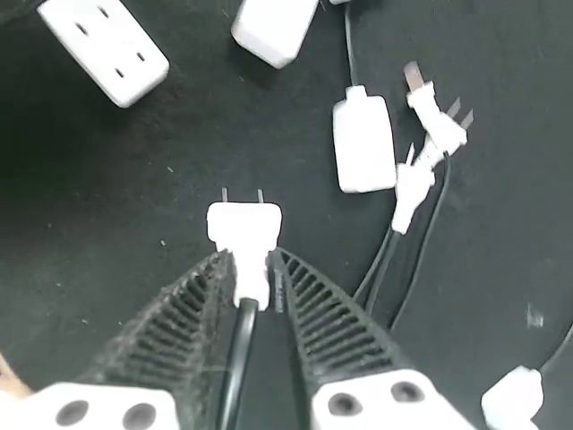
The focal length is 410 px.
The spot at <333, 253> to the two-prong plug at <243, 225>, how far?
They're about 5.1 inches apart.
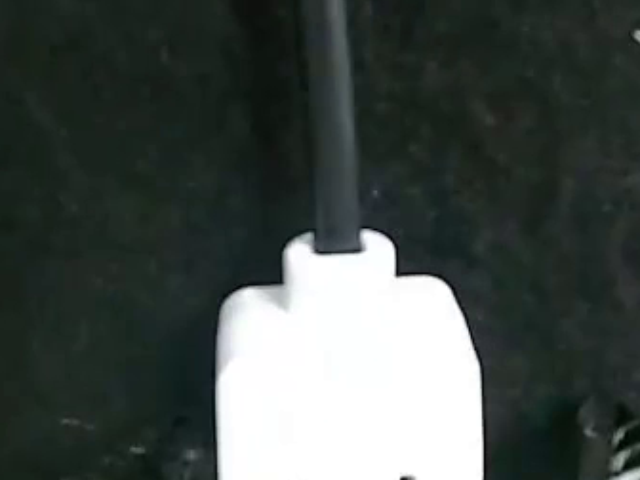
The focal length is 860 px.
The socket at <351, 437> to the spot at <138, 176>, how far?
They're about 1.5 inches apart.
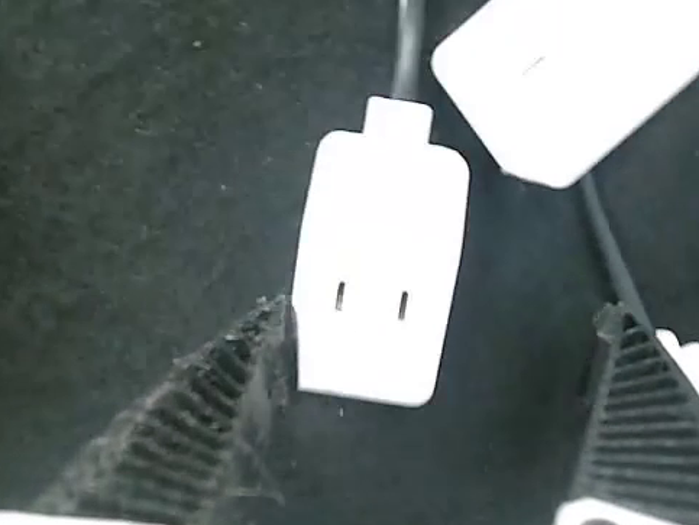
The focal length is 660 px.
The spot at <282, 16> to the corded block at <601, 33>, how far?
They're about 2.3 inches apart.
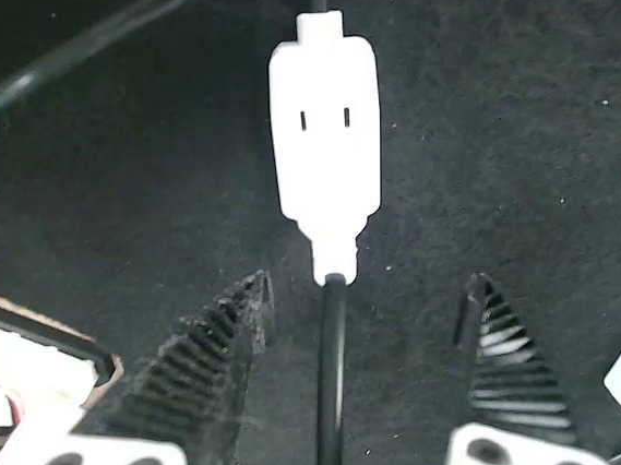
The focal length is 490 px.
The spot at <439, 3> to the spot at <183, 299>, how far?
They're about 5.1 inches apart.
